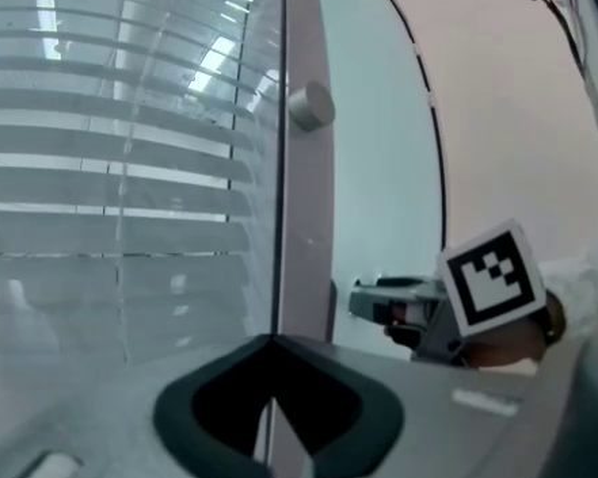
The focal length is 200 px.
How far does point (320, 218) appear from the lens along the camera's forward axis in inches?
5.50

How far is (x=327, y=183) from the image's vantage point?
0.469 ft

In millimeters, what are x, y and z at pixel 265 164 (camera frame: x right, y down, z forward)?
(-19, -44, 115)

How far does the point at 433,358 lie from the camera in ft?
0.44

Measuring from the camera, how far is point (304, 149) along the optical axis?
0.13m

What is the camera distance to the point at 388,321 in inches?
7.10

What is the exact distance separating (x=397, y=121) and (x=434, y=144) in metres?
0.52

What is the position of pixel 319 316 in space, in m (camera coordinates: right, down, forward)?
(0.016, 0.055, 0.144)

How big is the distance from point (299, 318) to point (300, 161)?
101mm

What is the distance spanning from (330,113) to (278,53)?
54mm

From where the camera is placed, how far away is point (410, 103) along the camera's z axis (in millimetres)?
472

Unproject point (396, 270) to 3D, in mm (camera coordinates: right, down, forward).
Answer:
(159, 50, 326)

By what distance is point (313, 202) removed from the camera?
13.5 centimetres

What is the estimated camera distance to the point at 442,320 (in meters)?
0.14

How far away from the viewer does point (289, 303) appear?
4.85 inches
